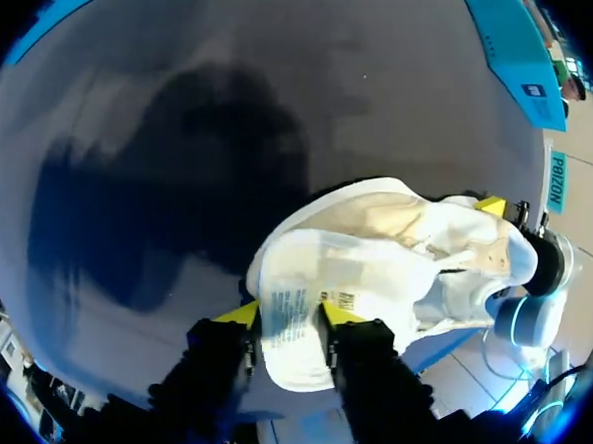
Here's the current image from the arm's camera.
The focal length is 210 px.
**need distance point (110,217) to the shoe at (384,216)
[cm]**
Roughly 21.9 cm.

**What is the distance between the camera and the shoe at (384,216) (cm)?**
Roughly 15.8 cm.

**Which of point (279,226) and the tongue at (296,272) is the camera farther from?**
Point (279,226).

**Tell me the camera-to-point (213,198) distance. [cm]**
Roughly 13.8 cm.

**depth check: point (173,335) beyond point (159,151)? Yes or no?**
Yes.

